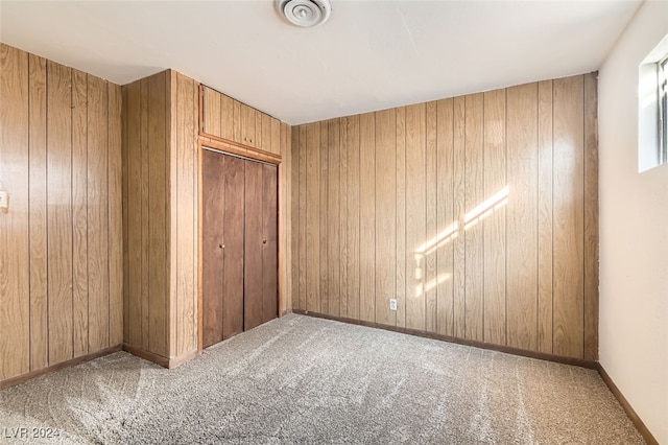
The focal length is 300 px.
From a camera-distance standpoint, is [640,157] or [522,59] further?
[522,59]

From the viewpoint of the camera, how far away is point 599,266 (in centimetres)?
244

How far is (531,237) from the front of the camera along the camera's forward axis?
270cm

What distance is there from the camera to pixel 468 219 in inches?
117

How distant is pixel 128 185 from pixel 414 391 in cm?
303

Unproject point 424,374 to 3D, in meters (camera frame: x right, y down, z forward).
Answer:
(0.73, 1.22, 2.39)

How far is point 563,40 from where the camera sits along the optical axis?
203 cm

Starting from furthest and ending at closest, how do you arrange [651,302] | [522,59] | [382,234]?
[382,234] → [522,59] → [651,302]

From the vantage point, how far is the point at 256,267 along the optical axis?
3.50m

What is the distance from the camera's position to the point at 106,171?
8.98ft

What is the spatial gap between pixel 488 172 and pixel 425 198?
64 centimetres

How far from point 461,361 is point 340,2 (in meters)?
2.85

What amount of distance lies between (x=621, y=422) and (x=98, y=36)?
4.17 m

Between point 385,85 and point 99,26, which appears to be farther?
point 385,85

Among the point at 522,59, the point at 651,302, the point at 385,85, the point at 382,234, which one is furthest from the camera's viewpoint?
the point at 382,234

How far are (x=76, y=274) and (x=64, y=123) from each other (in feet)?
4.14

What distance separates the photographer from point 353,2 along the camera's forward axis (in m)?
1.68

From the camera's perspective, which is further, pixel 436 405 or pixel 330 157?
pixel 330 157

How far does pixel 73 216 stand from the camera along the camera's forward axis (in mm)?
2514

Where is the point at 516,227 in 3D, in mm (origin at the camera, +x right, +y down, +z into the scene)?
(1695, 44, 2758)

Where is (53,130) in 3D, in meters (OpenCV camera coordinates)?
(-2.26, -0.75, 2.39)

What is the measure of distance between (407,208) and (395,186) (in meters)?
0.29

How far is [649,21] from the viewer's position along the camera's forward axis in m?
1.63
